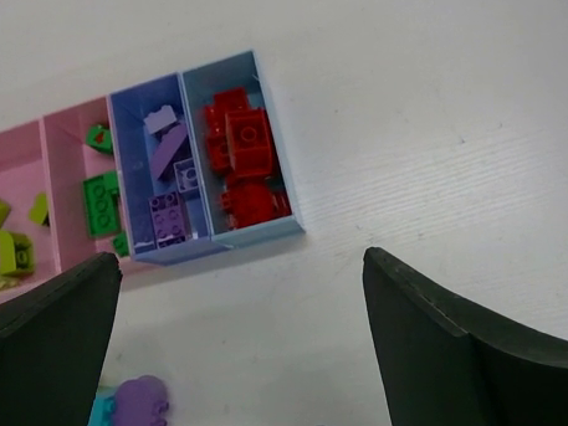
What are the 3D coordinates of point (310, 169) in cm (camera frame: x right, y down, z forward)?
(2.5, -4.3, 49.1)

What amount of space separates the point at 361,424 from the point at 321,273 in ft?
0.445

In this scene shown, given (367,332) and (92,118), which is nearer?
(367,332)

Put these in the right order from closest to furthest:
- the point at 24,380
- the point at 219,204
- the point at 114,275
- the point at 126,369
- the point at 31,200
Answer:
1. the point at 24,380
2. the point at 114,275
3. the point at 219,204
4. the point at 126,369
5. the point at 31,200

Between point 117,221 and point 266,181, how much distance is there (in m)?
0.167

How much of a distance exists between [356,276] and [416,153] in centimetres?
13.2

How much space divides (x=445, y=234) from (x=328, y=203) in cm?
11.1

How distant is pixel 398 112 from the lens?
1.602 feet

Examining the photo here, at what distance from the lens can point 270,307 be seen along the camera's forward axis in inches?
18.56

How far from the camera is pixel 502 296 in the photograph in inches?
17.37

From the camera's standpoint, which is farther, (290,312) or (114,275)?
(290,312)

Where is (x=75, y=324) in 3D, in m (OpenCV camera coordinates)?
(-0.049, 0.026, 0.112)

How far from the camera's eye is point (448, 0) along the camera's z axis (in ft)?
1.649

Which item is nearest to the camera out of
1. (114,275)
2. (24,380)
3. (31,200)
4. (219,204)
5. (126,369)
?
(24,380)

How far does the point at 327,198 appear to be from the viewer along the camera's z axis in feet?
1.585

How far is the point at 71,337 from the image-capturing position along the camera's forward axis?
0.359 feet

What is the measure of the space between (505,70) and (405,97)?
97 mm

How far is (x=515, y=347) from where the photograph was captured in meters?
0.077

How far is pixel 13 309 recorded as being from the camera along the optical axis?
0.096 m

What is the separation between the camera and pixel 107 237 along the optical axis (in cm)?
50.8

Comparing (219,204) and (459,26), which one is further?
(459,26)

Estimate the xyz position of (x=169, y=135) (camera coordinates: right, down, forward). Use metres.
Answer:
(-0.114, -0.077, 0.483)

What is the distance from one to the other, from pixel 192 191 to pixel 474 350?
0.426 metres
